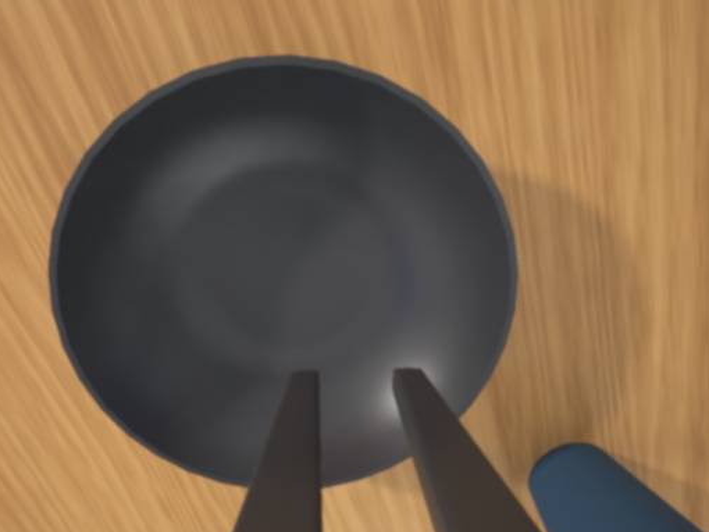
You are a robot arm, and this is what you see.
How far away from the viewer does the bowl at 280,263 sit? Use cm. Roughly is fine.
21 centimeters.
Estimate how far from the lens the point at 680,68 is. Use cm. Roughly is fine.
21 centimeters.
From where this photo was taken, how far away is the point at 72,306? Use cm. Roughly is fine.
17 centimeters.
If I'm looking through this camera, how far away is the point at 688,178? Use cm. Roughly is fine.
23 centimeters.
